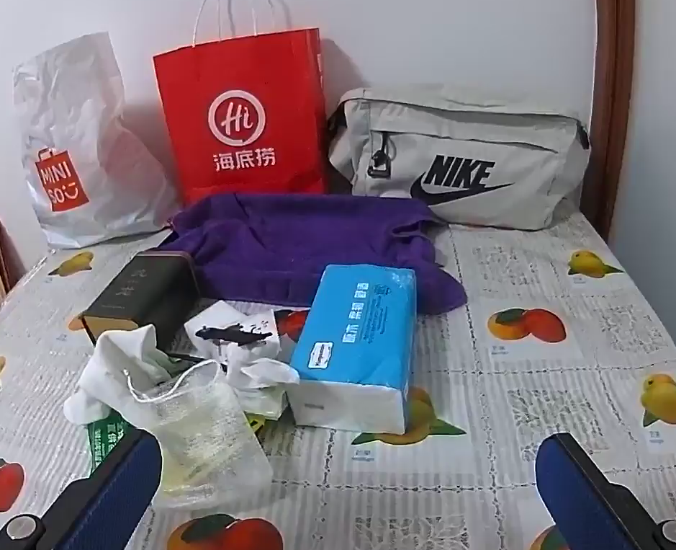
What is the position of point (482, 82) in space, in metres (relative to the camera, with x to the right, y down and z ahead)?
(0.241, -0.330, 0.675)

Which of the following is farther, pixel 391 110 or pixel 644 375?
pixel 391 110

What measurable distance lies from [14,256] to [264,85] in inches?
30.36

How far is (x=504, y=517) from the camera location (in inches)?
10.02

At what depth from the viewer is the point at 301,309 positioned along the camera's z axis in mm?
475

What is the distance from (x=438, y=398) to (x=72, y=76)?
0.61 meters

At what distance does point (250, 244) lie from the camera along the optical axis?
58.4 centimetres

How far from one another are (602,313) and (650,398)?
0.422ft

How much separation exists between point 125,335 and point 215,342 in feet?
0.28

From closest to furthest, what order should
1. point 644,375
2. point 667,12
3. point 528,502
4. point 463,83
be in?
point 528,502
point 644,375
point 667,12
point 463,83

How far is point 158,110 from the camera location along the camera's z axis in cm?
70.9

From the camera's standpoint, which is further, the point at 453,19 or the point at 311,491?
the point at 453,19

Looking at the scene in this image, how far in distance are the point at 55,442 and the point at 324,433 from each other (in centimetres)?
25.5

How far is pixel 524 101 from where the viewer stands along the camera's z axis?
0.56 meters

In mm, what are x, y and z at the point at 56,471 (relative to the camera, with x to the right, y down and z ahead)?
(-249, 167, 303)

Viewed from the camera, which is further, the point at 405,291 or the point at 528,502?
the point at 405,291

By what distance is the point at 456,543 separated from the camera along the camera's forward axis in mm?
244

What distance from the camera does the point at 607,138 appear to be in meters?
0.66

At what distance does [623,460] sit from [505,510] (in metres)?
0.11

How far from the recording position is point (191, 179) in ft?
2.19

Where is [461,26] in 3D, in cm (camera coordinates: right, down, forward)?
(19.8, -41.1, 62.6)

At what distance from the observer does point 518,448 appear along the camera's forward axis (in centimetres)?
30.1

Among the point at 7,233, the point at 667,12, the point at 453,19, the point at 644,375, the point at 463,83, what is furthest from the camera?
the point at 7,233
